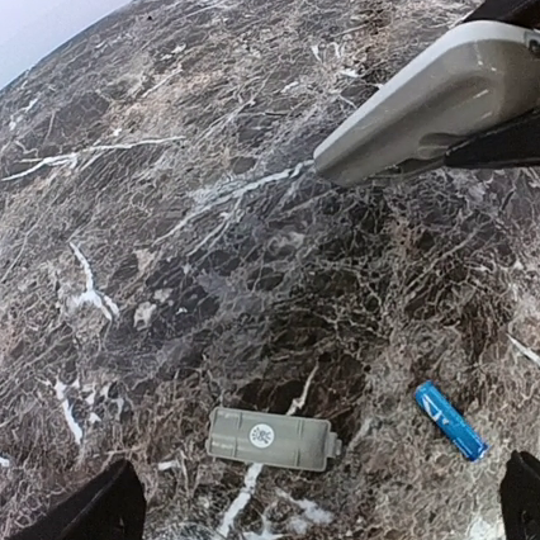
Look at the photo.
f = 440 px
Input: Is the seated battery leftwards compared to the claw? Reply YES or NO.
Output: YES
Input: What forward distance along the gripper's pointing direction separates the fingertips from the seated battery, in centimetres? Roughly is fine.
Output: 7 centimetres
